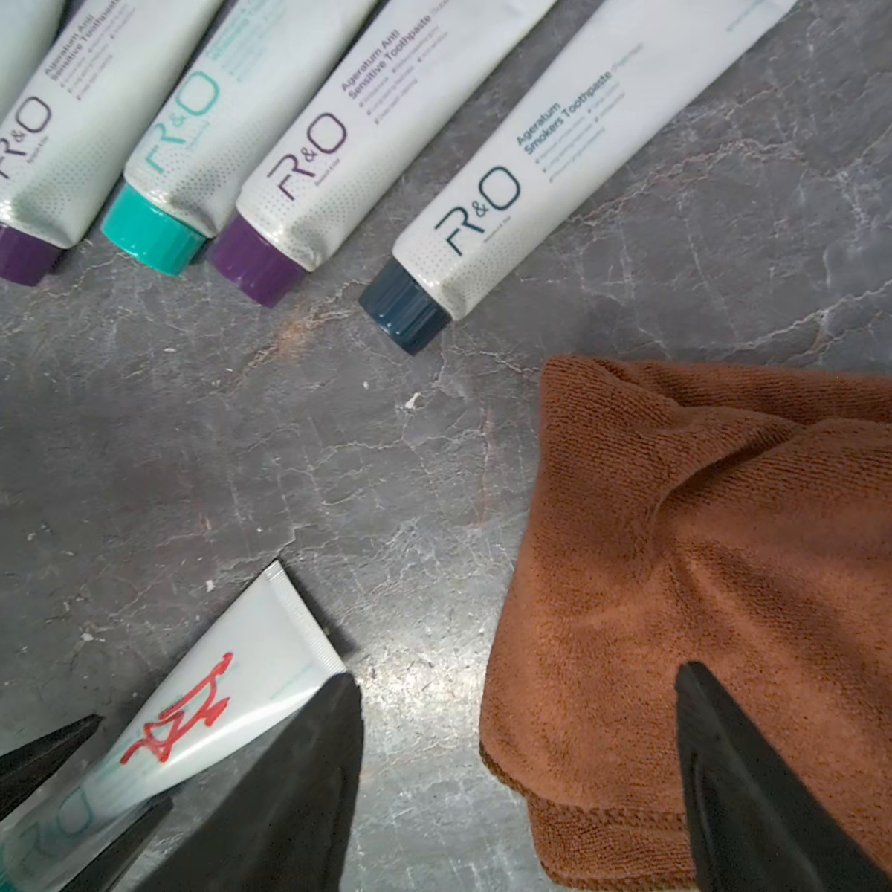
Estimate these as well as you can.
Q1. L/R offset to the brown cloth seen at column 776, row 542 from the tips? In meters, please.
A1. 0.08 m to the right, more or less.

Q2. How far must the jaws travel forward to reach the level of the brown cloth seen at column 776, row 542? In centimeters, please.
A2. Close to 6 cm.

